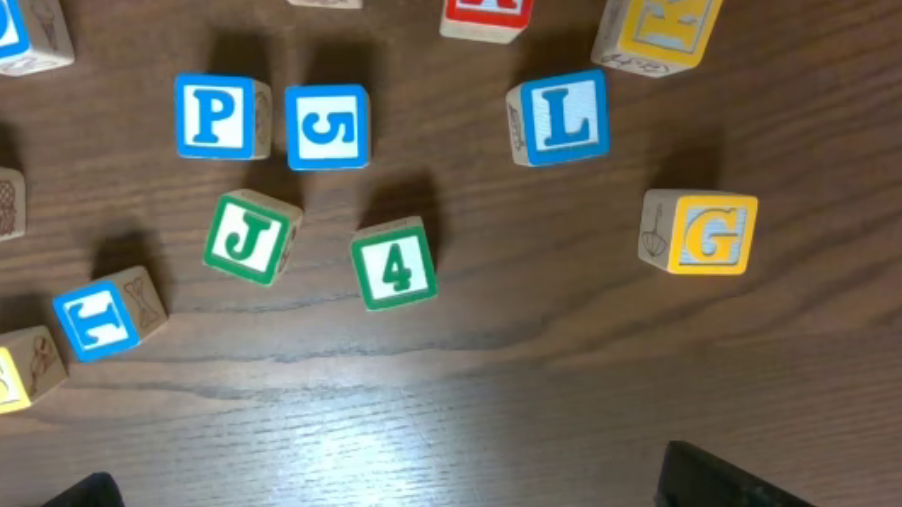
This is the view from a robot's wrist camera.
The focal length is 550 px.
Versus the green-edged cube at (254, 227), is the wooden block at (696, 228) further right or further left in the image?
Right.
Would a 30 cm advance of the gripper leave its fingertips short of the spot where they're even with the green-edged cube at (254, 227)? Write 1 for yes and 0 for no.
0
